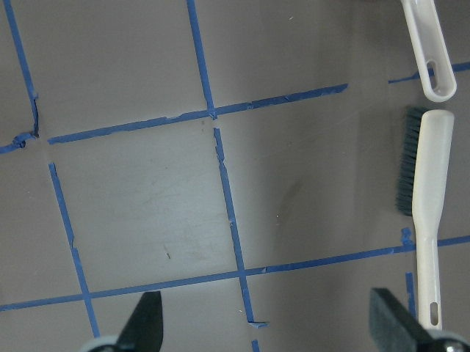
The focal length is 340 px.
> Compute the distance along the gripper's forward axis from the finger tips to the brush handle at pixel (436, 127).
About 25.6 cm along the axis.
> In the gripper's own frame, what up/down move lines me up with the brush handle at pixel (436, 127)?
It's 8.8 cm up in the gripper's frame.
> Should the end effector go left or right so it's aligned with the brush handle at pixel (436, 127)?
Confirmed: right.
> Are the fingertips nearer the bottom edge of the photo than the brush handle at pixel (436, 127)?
Yes.
